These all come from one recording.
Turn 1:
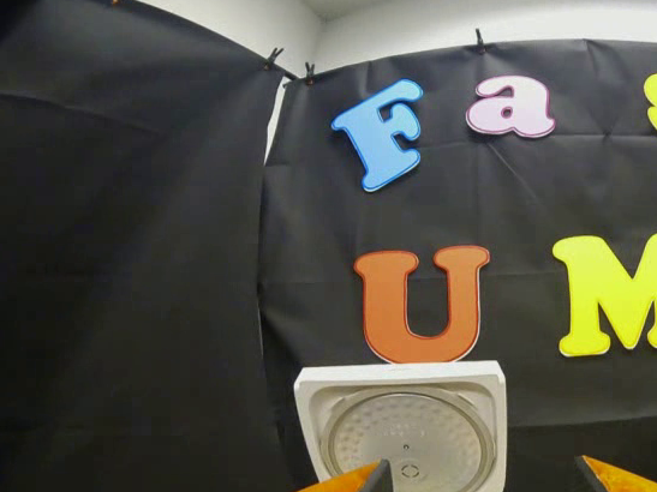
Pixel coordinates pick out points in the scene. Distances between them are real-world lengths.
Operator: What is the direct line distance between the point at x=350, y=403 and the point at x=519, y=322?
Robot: 48.0 cm
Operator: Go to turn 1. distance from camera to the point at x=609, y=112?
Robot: 68.7 cm
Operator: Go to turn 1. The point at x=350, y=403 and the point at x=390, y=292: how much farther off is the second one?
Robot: 47.6 cm
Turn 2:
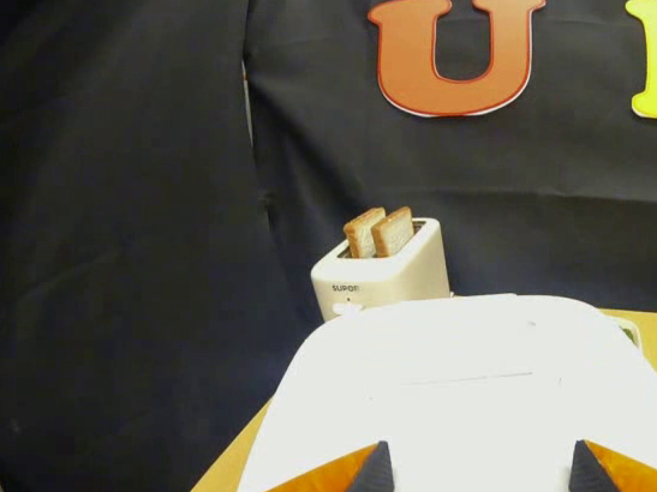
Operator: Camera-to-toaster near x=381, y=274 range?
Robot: 42.5 cm
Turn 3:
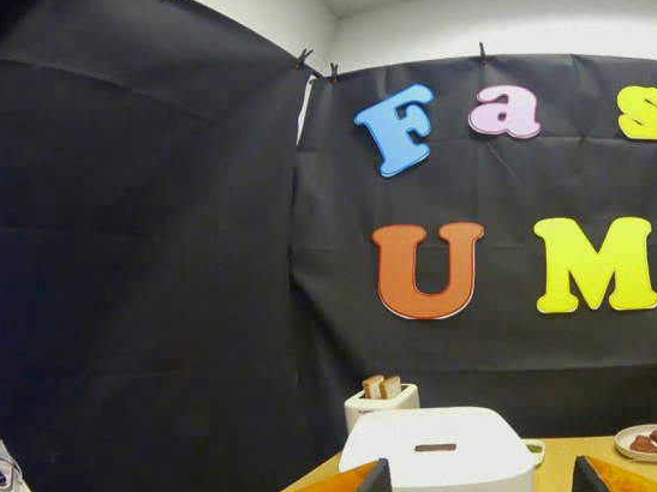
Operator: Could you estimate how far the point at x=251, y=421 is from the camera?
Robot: 94.6 cm
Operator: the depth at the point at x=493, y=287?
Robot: 90.8 cm
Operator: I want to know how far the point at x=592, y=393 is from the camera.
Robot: 71.5 cm
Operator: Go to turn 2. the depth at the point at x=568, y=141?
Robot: 49.8 cm
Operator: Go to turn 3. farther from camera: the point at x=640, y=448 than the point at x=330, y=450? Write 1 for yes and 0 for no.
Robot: 0
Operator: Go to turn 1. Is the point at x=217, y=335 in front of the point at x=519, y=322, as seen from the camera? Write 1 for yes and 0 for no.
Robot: 0
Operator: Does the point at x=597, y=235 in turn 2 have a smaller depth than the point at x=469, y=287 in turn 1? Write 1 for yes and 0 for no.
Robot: 1
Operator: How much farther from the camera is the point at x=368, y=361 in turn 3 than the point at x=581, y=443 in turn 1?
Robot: 47.3 cm
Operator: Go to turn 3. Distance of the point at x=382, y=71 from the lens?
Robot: 125.3 cm
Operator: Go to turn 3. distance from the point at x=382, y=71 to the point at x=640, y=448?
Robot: 148.0 cm
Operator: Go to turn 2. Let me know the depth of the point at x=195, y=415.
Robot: 73.3 cm
